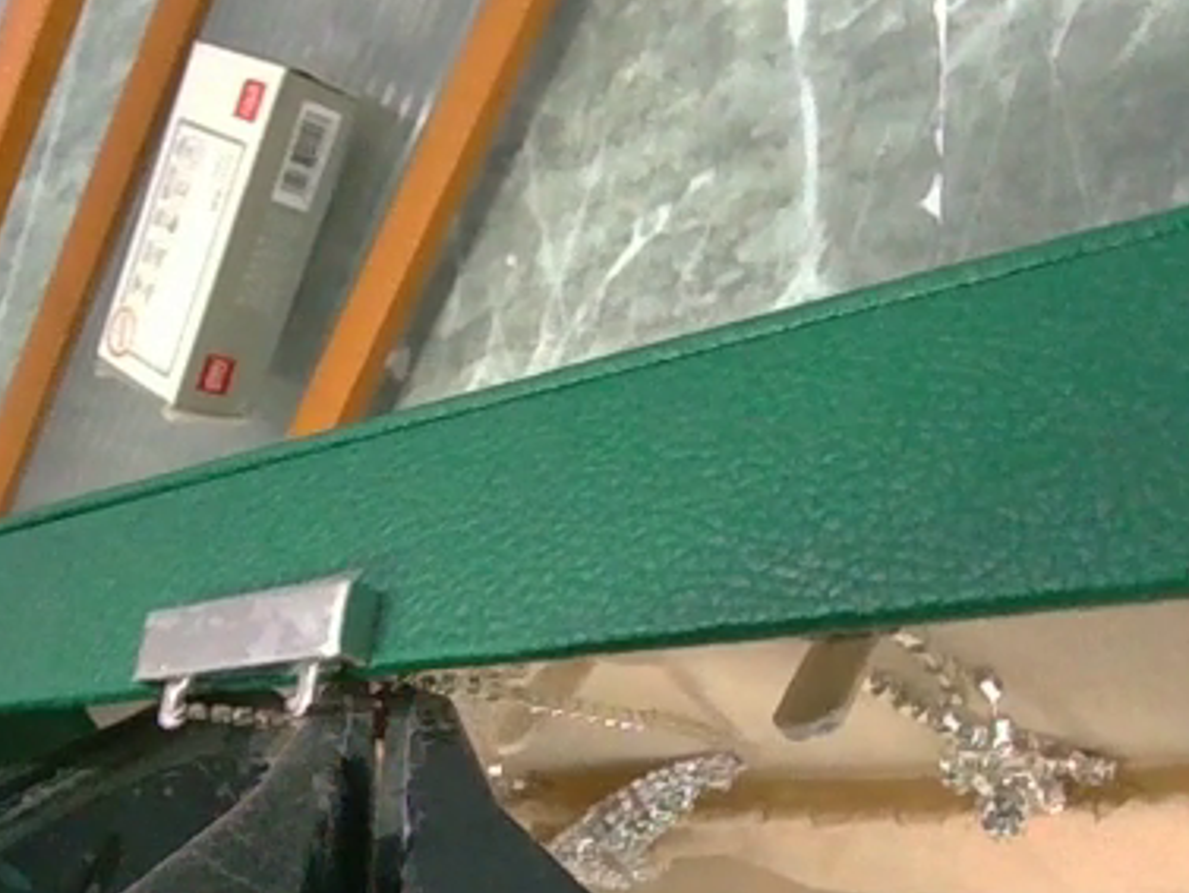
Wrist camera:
If a hook dragged the metal latch horizontally until it lined up with the picture's centre, would it move right or left? right
Starting at the middle of the photo, does the path to the small white box at (241,181) head towards or away from the right border? away from
If this photo were printed as a transparency, would the small white box at (241,181) appear on the right or left when viewed face-down? right
